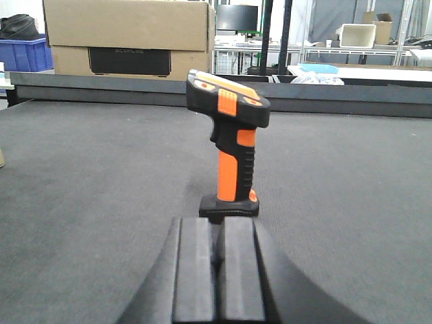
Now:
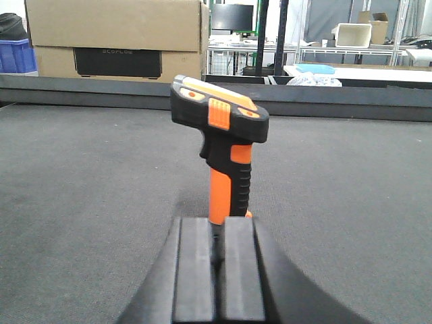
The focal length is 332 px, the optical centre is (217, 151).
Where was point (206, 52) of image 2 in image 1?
[212, 52]
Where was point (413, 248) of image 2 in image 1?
[398, 224]
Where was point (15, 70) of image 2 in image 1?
[28, 69]
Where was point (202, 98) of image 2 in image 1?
[212, 88]
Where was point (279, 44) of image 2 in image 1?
[283, 44]
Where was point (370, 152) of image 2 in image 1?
[367, 145]
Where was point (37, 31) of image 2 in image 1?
[54, 31]
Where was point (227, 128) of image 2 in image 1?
[234, 114]
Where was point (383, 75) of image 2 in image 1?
[385, 75]
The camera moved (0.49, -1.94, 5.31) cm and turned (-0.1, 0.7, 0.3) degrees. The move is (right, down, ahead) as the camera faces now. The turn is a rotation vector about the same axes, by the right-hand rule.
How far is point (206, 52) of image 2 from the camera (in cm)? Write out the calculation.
Same point in image 1: (212, 52)
Lens distortion: small
With the camera's turn undone = (212, 52) rotated by (0.1, -0.7, -0.3) degrees = (207, 51)
Disparity in x = 207 - 206 = 1 px, too small to triangulate
Depth by eye ~ 108.4 cm
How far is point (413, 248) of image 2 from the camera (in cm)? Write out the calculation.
Same point in image 1: (398, 224)
Lens distortion: small
With the camera's turn undone = (398, 224) rotated by (0.1, -0.7, -0.3) degrees = (393, 222)
Disparity in y = 222 - 248 = -26 px
Pixels from centre = 222 - 151 = 71 px
Depth = (focal length * move down - pixels from centre * move ahead) / disparity = (332 * (-1.94) - 71 * 5.31) / (-26) = (-644.08 - 377.01) / (-26) = -1021.09 / (-26) = 39.3 cm
